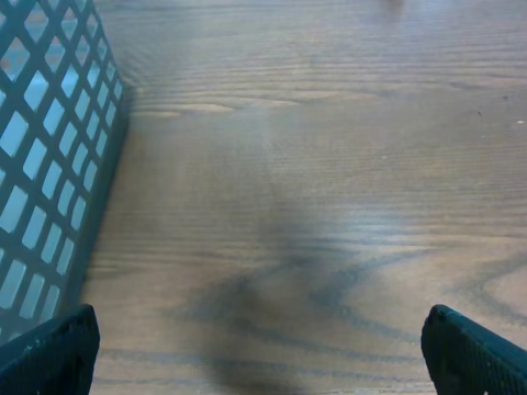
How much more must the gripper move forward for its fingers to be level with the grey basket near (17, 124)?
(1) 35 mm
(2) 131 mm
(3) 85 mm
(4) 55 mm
2

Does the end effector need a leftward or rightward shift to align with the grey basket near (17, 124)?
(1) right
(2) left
2

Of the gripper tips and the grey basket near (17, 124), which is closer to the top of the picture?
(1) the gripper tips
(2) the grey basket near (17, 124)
2

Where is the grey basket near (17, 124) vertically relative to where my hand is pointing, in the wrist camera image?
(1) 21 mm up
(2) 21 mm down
1

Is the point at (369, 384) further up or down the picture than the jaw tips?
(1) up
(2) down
2

